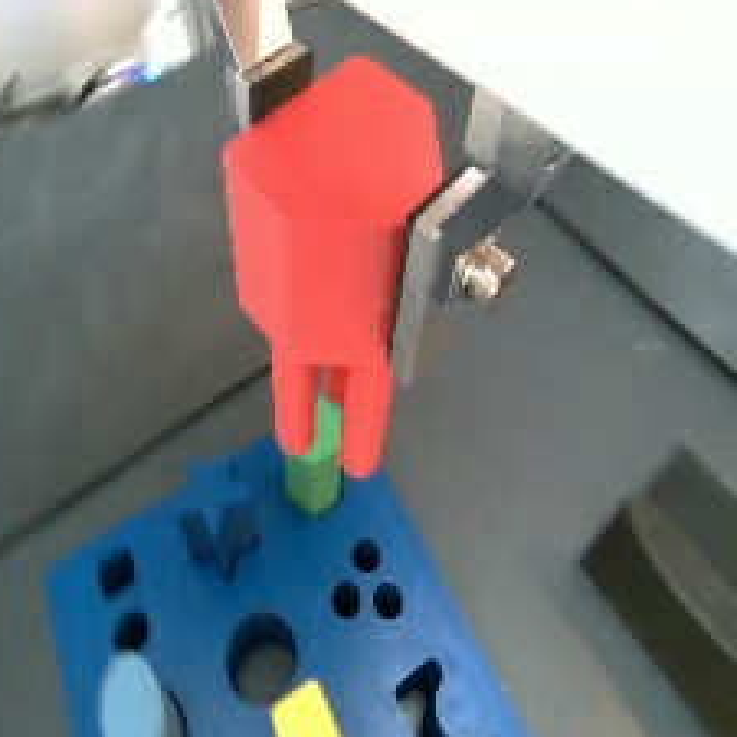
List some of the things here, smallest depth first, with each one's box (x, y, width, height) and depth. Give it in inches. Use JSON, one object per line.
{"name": "blue star block", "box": [177, 455, 82, 125], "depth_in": 11.8}
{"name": "green block", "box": [285, 396, 56, 118], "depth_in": 12.8}

